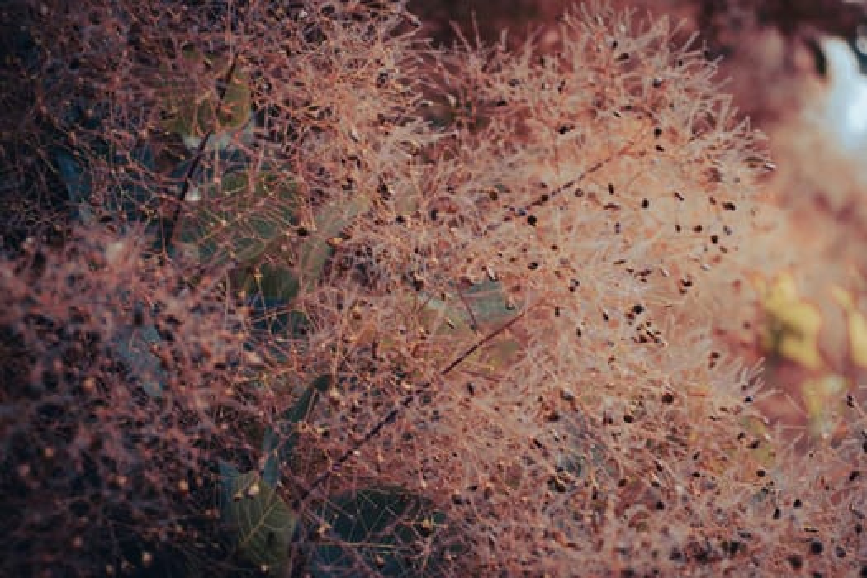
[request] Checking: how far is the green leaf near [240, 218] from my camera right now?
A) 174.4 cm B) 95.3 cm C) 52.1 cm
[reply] C) 52.1 cm
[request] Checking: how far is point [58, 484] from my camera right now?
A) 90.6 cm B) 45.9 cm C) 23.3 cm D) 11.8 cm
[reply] B) 45.9 cm
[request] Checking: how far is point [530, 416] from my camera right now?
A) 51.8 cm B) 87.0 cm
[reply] A) 51.8 cm
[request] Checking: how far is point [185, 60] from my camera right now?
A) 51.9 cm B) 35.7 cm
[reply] A) 51.9 cm
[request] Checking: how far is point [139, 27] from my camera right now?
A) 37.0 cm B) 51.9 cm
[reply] B) 51.9 cm
